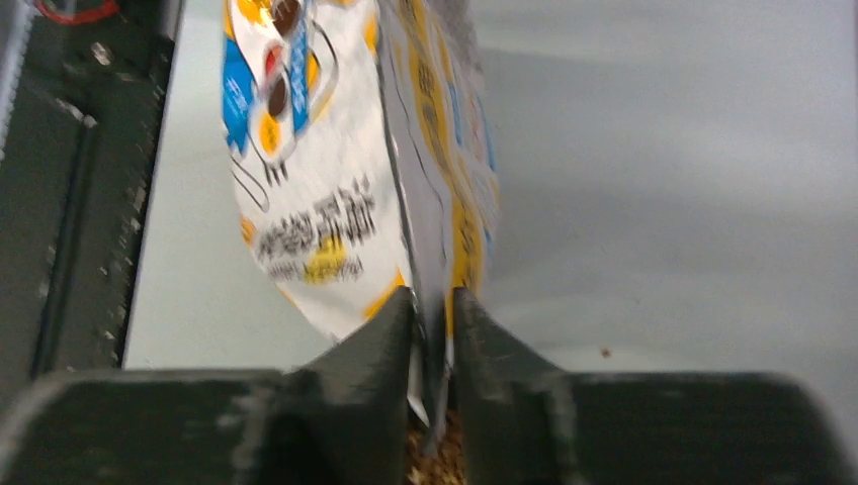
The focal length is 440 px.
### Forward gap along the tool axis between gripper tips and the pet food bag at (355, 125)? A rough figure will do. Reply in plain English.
Projected onto the approach axis, the distance from the fingertips to the pet food bag at (355, 125) comes to 6 centimeters.

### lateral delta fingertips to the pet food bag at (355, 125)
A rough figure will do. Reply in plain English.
Compared with the fingertips, the pet food bag at (355, 125) sits off to the side by 3 centimeters to the left.

